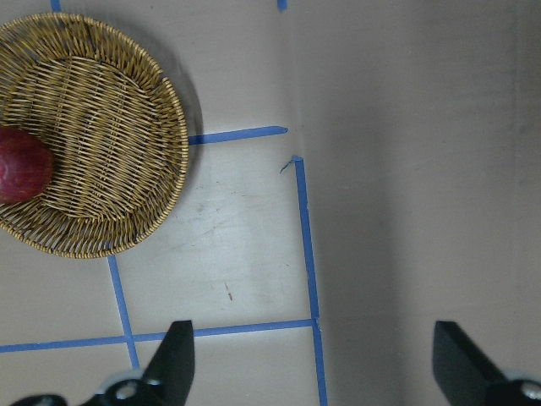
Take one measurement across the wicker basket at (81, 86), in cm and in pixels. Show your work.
Real size ≈ 24.1 cm
Opposite edges: (94, 20), (94, 257)
Size in the image = 257 - 20 = 237 px
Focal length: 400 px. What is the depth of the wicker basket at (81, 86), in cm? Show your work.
Depth = focal length × real size / size in the image = 400 × 24.1 / 237 = 40.7 cm
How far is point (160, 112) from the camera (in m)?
0.419
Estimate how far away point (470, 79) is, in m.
0.411
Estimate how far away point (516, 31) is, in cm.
39.7
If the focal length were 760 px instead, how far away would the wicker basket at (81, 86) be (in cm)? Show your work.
Depth = focal length × real size / size in the image = 760 × 24.1 / 237 = 77.3 cm
